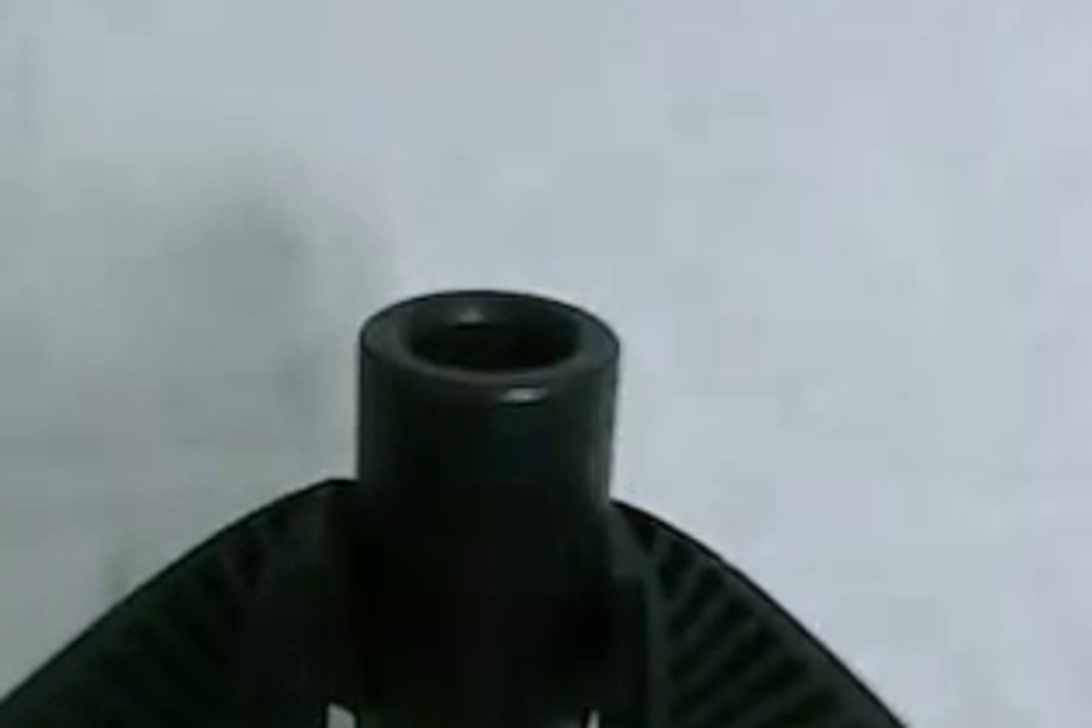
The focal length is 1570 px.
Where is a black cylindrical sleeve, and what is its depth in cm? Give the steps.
Pixel: (481, 470)
Opposite edges: (352, 548), (625, 561)
Apparent size = √((625 - 352)² + (561 - 548)²) = 273 px
Actual size ≈ 2.2 cm
Distance from the camera = focal length × actual size / apparent size = 1570 × 2.2 / 273 = 12.7 cm
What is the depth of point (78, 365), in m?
0.153
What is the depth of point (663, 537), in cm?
12.8
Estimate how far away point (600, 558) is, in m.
0.126
